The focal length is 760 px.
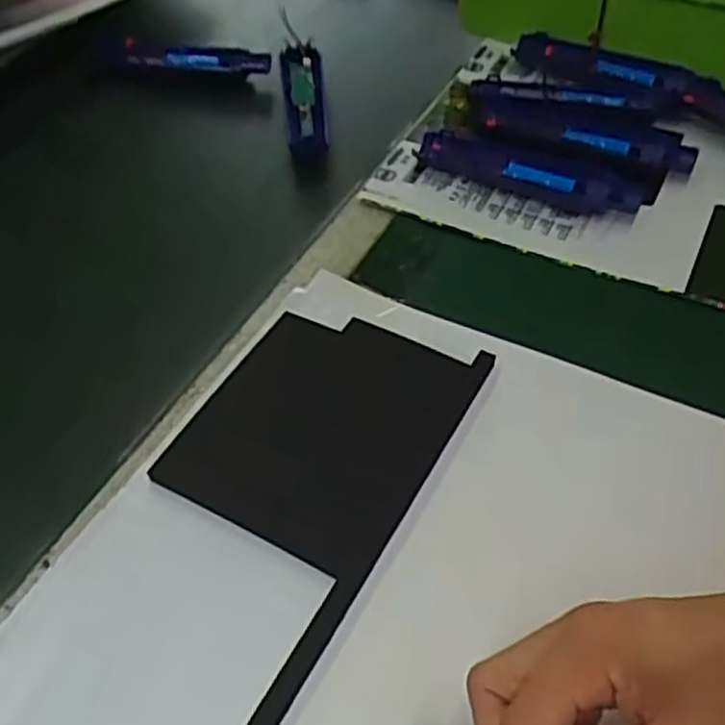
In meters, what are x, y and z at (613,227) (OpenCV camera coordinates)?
(0.178, -0.096, 0.539)

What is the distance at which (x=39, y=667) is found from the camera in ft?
1.139

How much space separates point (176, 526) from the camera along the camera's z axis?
394 mm

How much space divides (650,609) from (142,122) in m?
0.610

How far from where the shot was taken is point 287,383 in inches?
17.78

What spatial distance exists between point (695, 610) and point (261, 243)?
0.477 m

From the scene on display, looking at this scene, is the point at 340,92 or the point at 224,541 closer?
the point at 224,541

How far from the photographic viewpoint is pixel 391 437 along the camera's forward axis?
17.09 inches

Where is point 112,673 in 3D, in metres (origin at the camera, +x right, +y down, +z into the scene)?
(-0.114, 0.142, 0.347)

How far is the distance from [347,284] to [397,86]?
1.574 feet

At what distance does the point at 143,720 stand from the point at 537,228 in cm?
40.0

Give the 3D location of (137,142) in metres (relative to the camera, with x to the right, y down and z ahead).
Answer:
(-0.209, -0.204, 0.706)

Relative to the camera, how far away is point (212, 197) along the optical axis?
68.1 centimetres

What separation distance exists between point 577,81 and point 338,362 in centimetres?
37.7

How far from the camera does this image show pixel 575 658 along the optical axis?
0.267 meters

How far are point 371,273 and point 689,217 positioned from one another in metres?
0.237

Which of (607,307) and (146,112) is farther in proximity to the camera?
(146,112)

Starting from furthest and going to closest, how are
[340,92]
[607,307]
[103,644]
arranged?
1. [340,92]
2. [607,307]
3. [103,644]

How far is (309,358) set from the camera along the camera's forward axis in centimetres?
45.8

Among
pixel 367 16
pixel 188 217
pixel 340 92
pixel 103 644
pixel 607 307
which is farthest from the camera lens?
pixel 340 92

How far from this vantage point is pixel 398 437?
43.2 centimetres

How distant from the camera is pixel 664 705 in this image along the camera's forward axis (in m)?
0.254

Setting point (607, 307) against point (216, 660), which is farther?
point (607, 307)
